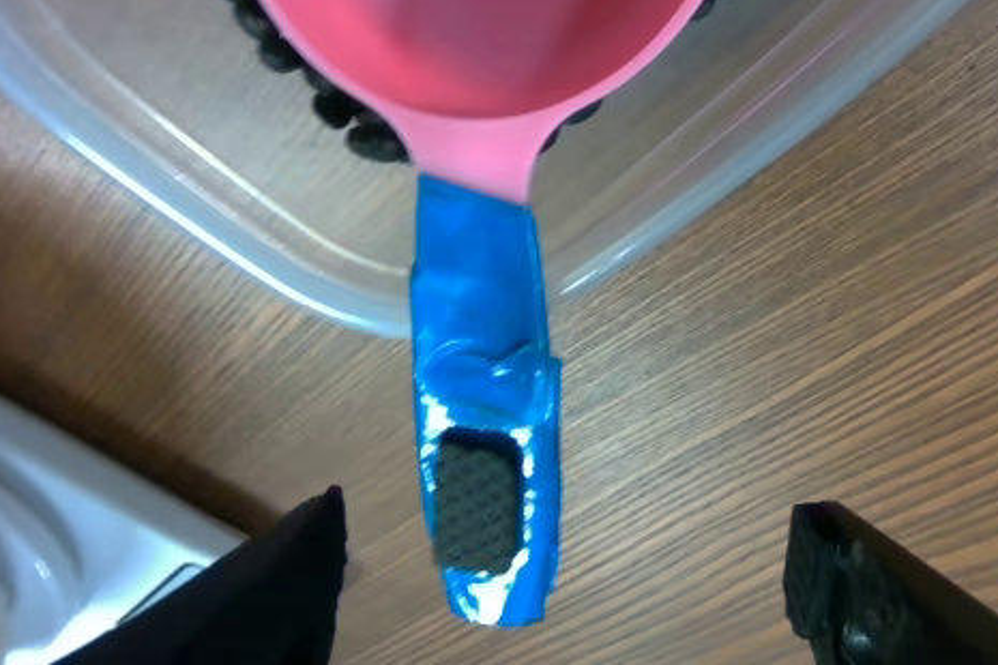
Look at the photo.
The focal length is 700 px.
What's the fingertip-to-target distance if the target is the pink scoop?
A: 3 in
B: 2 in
A

